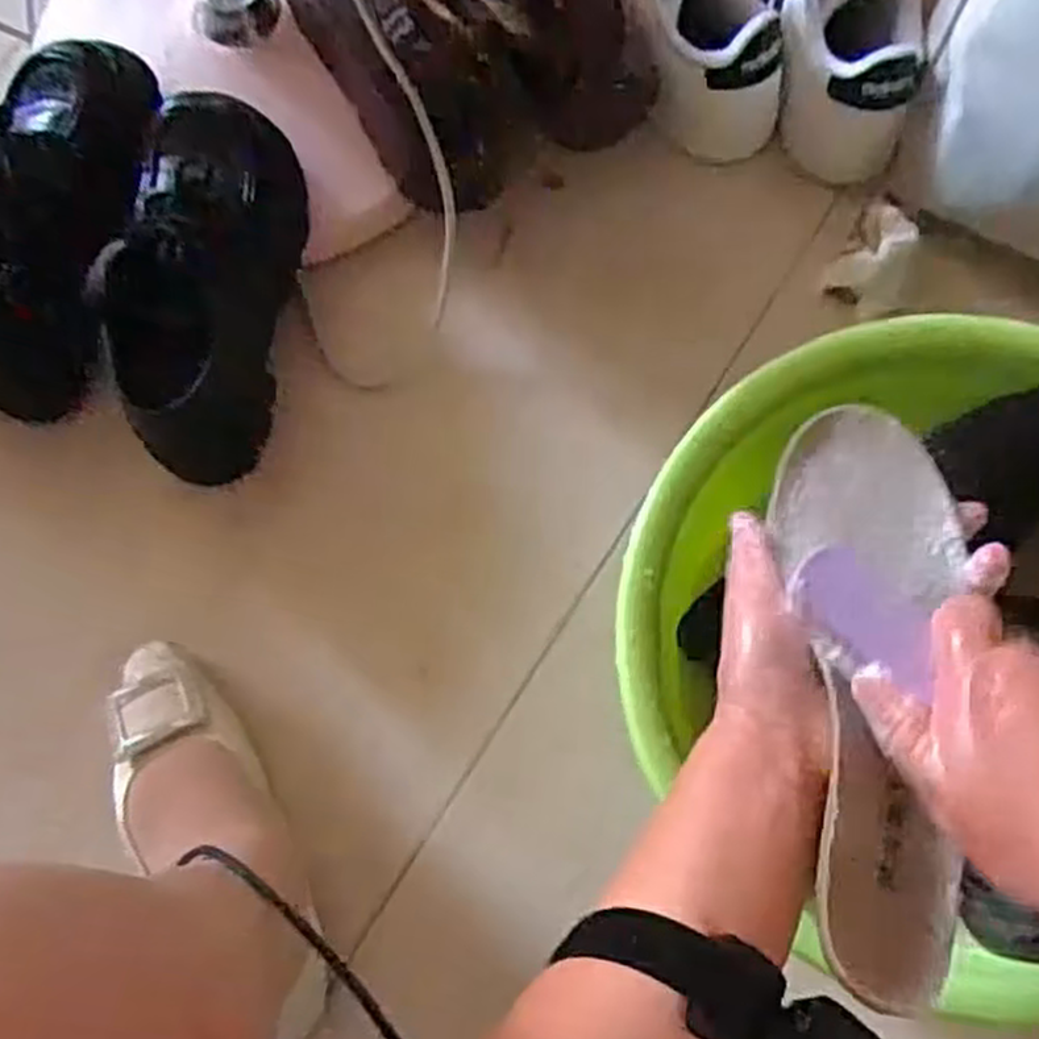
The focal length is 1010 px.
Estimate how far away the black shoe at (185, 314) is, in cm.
64.9
